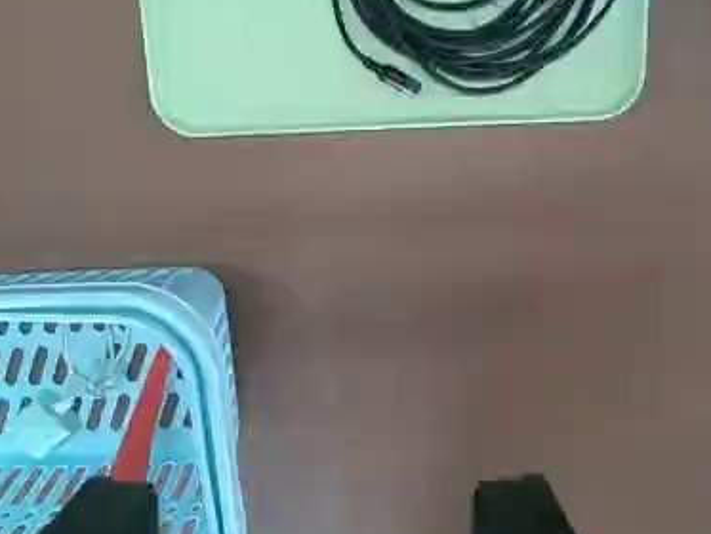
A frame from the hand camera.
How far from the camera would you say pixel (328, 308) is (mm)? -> 617 mm.
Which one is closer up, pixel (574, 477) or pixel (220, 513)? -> Pixel (220, 513).
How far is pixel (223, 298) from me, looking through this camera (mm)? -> 598 mm.
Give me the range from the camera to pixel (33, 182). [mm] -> 599 mm.
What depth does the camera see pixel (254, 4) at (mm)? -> 556 mm.
